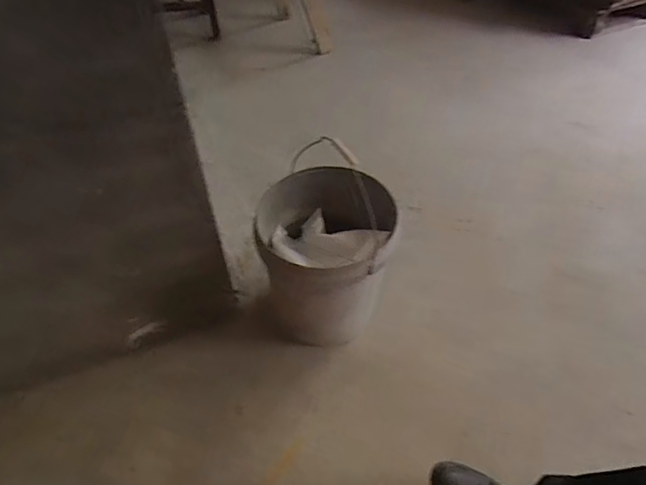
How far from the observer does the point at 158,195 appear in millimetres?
832

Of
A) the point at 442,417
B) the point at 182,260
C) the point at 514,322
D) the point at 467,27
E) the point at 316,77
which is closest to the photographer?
the point at 182,260

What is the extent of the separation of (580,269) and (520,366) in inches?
15.06

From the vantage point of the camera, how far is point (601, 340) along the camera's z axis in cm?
117.8

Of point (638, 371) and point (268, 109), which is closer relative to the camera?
point (638, 371)

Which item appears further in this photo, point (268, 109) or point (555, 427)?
point (268, 109)

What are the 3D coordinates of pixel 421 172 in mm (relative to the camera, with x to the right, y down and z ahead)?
(340, -240, 1552)

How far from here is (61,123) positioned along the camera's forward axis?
693 millimetres

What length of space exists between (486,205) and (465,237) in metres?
0.19

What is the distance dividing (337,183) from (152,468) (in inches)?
30.03

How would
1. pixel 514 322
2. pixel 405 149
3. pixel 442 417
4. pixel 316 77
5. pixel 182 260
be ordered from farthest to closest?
pixel 316 77, pixel 405 149, pixel 514 322, pixel 442 417, pixel 182 260

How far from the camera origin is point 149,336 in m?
1.10

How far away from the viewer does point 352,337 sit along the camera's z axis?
115.7 cm

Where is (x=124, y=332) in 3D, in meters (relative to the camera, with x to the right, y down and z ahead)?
(-0.470, 0.212, 1.063)

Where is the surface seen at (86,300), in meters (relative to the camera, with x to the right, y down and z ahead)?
(-0.501, 0.123, 0.950)

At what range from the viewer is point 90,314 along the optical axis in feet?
3.23

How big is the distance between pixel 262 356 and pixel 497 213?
0.92 meters

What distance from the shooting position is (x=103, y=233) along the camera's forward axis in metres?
0.84

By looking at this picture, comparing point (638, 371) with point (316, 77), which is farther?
point (316, 77)

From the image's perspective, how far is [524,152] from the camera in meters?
1.72

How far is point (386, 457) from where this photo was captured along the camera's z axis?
1.01 m

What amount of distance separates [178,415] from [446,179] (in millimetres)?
1115

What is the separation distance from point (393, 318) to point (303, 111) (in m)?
1.03
